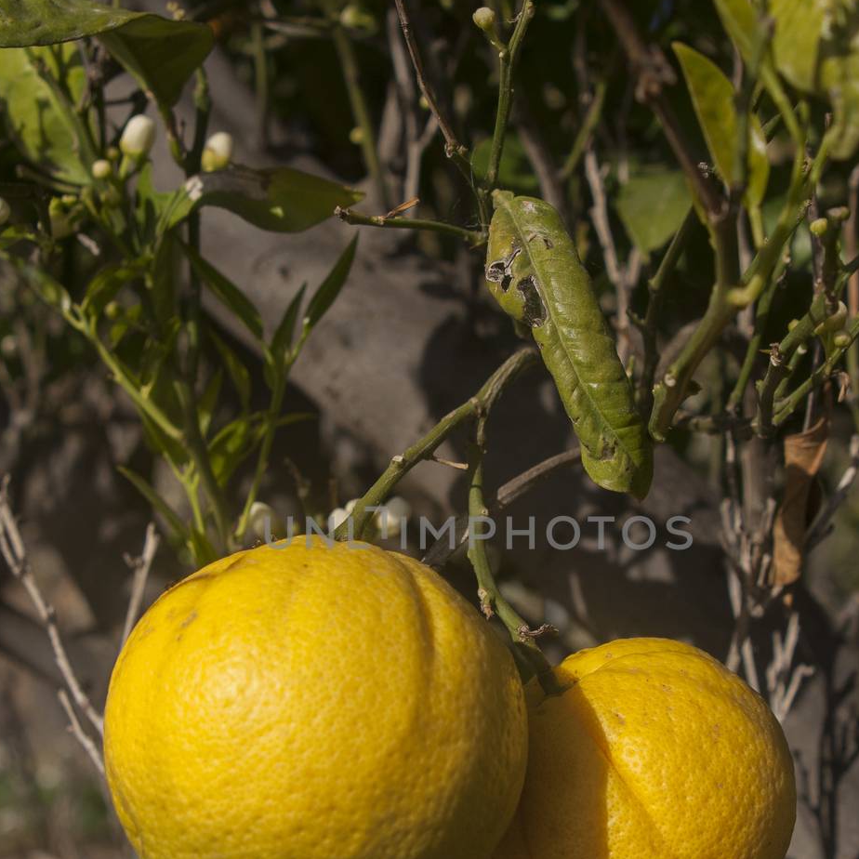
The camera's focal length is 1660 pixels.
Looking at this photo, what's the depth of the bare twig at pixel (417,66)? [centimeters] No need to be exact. 32 cm
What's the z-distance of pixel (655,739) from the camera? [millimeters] 337 mm
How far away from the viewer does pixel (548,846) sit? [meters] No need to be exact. 0.34 m
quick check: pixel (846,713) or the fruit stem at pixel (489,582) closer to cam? the fruit stem at pixel (489,582)
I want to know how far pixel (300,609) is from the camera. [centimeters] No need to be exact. 31 cm
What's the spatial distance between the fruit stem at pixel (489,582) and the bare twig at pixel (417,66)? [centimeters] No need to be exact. 10 cm
